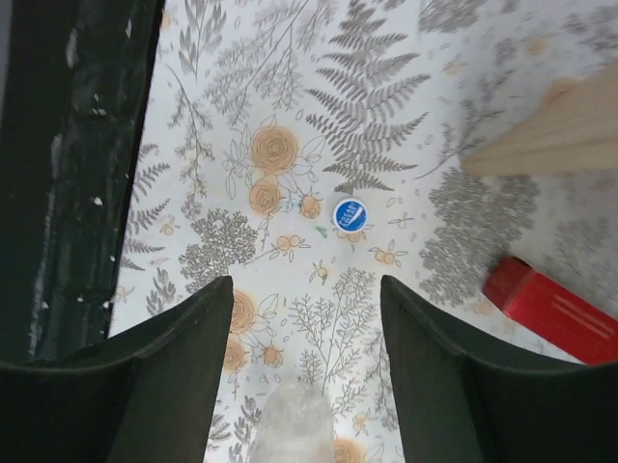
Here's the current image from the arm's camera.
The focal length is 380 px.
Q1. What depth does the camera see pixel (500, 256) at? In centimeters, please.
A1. 32.2

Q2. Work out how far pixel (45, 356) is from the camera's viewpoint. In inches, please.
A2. 14.0

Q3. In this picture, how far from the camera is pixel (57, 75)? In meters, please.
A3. 0.321

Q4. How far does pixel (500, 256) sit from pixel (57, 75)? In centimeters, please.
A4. 40.9

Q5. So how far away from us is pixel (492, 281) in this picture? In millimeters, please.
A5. 314

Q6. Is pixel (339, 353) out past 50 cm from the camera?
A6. nope

